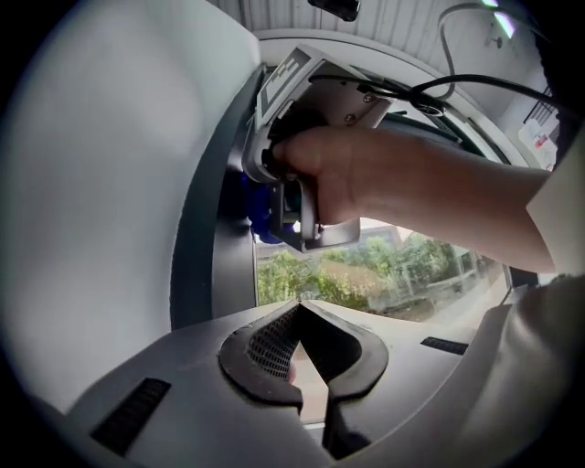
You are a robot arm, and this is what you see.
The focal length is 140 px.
- farthest of the spot at pixel <356, 160> and the spot at pixel <339, 213>: The spot at pixel <339, 213>.
- depth to the spot at pixel <352, 138>: 9 cm.
- the spot at pixel <298, 179> camera distance: 11 cm.
- the spot at pixel <368, 139> distance from lens: 8 cm.
- est. distance the spot at pixel <339, 213> to the spot at pixel <352, 138>: 6 cm.
- depth at the spot at pixel <334, 174>: 10 cm.
- camera depth of the spot at pixel <324, 146>: 10 cm.
